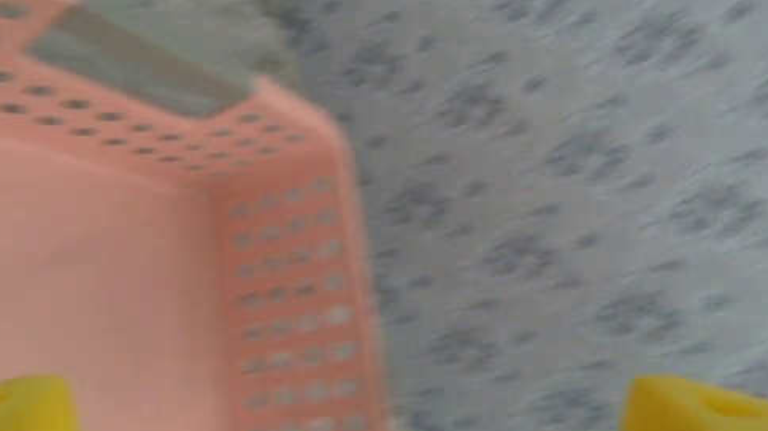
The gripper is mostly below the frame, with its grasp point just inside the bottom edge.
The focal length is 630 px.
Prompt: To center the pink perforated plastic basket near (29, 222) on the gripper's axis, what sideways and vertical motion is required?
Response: left 11.7 cm and down 4.3 cm

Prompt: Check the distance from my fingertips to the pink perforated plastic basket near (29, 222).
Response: approx. 18.0 cm

